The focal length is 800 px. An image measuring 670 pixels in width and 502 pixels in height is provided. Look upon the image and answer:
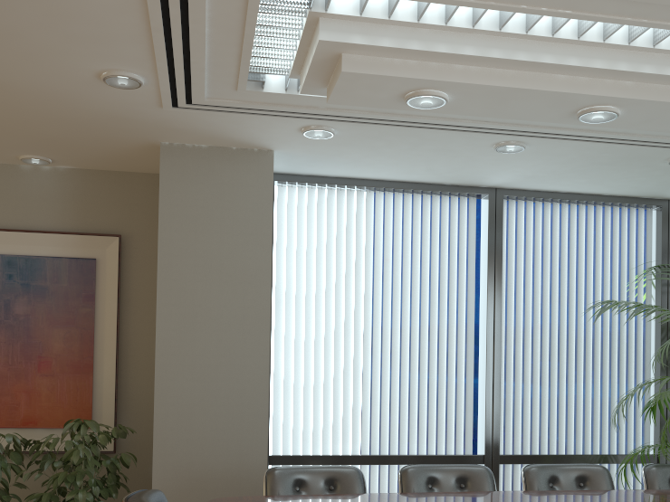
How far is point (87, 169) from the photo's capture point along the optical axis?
21.6 ft

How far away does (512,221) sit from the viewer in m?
6.94

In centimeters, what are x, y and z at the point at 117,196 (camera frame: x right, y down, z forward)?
(-175, -42, 659)

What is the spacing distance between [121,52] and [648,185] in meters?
4.41

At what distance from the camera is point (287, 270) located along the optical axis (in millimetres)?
6546

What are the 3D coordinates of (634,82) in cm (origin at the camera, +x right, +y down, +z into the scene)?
(151, -84, 411)

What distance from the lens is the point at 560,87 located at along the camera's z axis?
13.3 ft

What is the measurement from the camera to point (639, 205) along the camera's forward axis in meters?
7.09

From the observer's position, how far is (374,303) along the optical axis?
6623mm

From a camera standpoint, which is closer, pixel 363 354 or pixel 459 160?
pixel 459 160

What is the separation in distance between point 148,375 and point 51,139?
1935 millimetres

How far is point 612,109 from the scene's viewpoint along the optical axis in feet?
13.8

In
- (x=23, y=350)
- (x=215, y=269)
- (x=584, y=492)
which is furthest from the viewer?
(x=23, y=350)

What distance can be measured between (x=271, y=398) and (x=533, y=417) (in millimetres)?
2264

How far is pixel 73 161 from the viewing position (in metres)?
6.36

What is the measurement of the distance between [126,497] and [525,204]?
455 centimetres

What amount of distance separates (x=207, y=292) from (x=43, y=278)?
1555 millimetres

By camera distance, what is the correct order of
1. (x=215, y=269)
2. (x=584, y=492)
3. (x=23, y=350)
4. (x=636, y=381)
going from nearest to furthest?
(x=584, y=492) → (x=215, y=269) → (x=23, y=350) → (x=636, y=381)

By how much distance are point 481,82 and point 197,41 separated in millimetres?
1374

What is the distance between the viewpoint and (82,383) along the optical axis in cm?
629

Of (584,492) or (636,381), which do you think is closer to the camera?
(584,492)

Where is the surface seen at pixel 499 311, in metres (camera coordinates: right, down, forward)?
(1.39, 0.51, 6.69)

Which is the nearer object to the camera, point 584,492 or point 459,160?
point 584,492
